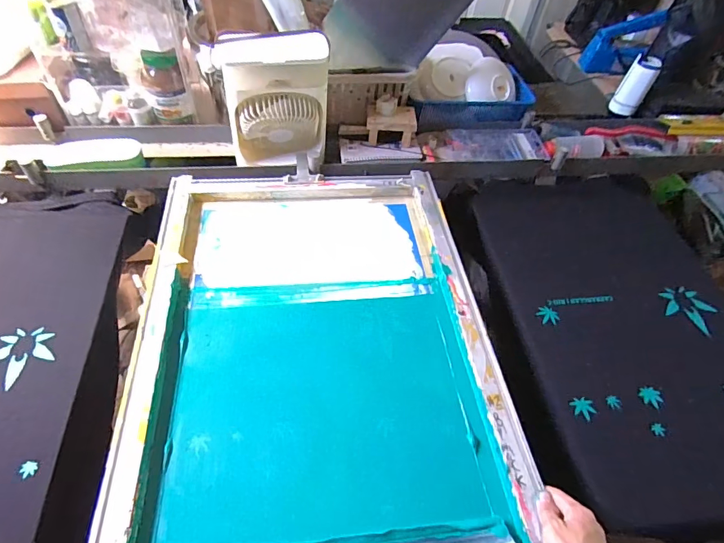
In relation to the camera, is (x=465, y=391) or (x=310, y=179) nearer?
(x=465, y=391)

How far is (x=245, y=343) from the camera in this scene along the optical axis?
2.208ft

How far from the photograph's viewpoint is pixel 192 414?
590 mm

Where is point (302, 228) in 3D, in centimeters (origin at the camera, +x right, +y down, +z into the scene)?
(-12.2, -8.7, 86.3)

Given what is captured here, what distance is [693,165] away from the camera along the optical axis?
3.634 feet

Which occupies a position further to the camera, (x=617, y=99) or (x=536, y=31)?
(x=536, y=31)

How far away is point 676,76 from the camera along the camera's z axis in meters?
1.246

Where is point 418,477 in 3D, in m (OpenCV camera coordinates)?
(0.072, 0.270, 0.561)

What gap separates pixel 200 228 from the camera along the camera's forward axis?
0.821 meters

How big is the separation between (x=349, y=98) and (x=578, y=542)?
0.903 metres

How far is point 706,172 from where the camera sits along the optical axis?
3.617 ft

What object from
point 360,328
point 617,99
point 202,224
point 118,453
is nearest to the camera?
point 118,453

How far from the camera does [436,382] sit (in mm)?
665

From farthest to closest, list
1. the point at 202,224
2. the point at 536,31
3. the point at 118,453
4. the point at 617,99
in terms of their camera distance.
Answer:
the point at 536,31
the point at 617,99
the point at 202,224
the point at 118,453

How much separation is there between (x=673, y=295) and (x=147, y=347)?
0.905m

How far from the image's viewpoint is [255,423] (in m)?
0.593

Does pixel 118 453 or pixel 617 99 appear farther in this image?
pixel 617 99

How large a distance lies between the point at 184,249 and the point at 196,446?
14.11 inches

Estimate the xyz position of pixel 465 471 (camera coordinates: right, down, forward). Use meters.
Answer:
(0.137, 0.267, 0.576)

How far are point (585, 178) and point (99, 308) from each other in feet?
3.578

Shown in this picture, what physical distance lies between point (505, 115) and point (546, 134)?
11.3 centimetres

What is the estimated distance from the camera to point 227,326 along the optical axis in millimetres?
686

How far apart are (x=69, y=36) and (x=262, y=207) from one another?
501mm
